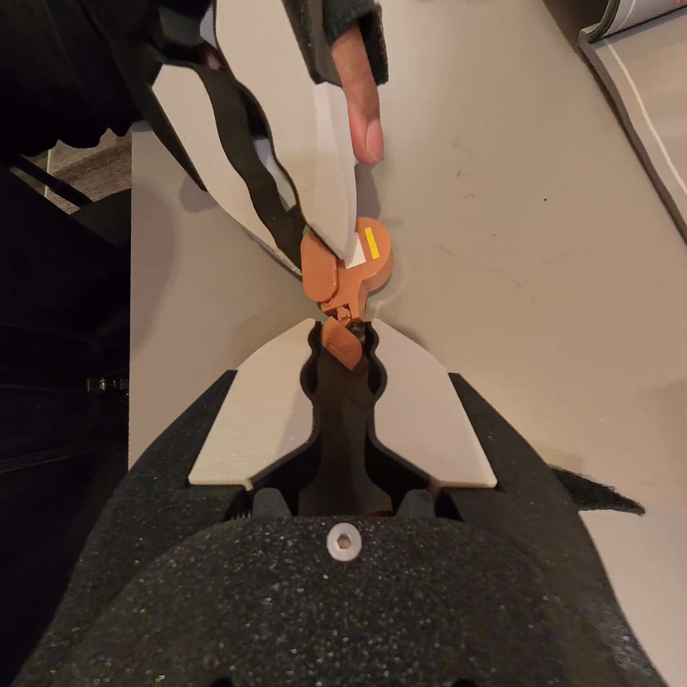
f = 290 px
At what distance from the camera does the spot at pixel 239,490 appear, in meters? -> 0.062 meters from the camera.
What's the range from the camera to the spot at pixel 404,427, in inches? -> Looks like 3.0 inches.
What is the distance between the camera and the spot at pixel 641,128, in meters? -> Its depth is about 0.137 meters.
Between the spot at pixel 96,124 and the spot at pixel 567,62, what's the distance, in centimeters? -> They're about 34.0 centimeters apart.
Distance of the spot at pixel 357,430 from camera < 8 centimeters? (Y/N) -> N
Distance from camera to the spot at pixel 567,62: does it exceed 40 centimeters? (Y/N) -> N
